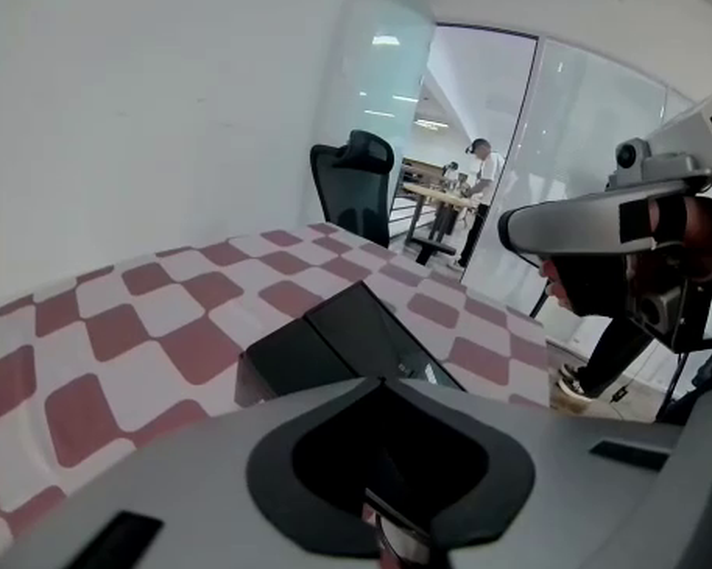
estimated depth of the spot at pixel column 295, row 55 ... 77 centimetres
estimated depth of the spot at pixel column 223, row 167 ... 85 centimetres
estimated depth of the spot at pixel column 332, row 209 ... 97 centimetres
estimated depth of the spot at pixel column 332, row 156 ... 91 centimetres
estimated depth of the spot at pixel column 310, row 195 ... 134 centimetres
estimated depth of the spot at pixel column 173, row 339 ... 22 centimetres
